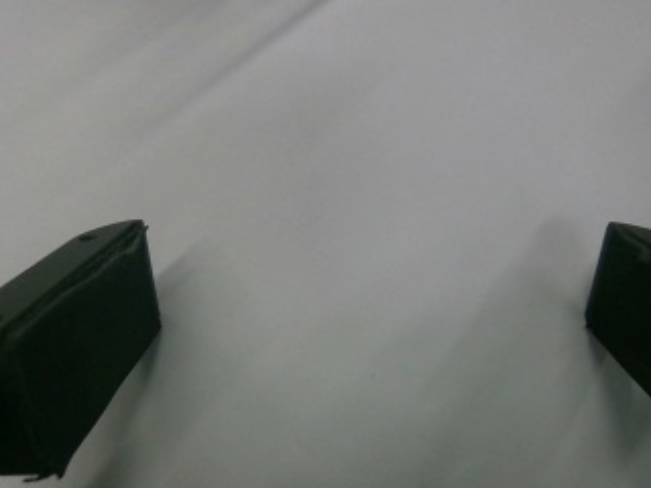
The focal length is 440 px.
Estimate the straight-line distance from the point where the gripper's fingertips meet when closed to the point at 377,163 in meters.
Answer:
0.023

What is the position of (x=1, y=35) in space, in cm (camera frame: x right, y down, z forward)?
(-9.5, -6.1, 13.3)

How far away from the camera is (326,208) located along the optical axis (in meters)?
0.108

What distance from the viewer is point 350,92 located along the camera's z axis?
122 mm

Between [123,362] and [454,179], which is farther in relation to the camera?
[454,179]

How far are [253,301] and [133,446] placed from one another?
0.037 meters

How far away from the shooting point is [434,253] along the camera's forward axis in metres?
0.103

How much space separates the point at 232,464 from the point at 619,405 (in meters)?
0.079

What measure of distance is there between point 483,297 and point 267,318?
0.048 m

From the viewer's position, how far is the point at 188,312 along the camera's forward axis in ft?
0.324

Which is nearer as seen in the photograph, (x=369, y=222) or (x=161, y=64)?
(x=369, y=222)

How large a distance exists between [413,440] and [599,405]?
39 mm

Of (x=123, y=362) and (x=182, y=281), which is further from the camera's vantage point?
(x=182, y=281)

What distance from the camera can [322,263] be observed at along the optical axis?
102 mm

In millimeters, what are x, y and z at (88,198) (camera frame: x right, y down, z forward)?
(-58, -11, 111)

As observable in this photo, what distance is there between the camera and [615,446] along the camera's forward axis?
8.5 centimetres

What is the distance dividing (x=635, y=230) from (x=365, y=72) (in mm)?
80

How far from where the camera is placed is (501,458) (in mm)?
85

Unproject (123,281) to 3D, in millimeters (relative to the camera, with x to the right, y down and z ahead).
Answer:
(-34, 6, 75)

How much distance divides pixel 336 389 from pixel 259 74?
0.286 ft

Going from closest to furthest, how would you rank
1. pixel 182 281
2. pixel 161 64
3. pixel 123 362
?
1. pixel 123 362
2. pixel 182 281
3. pixel 161 64

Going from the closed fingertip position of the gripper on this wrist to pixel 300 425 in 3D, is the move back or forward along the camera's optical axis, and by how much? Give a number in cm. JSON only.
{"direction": "back", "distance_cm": 2.2}

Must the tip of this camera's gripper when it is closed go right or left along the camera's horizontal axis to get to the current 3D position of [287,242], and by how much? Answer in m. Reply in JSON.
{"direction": "left", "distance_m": 0.023}

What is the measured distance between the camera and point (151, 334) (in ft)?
0.301

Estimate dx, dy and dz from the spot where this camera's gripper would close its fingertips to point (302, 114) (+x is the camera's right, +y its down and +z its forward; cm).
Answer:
(-2.1, -3.7, 0.8)

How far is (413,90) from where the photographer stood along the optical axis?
0.398 feet

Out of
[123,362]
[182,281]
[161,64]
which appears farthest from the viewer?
[161,64]
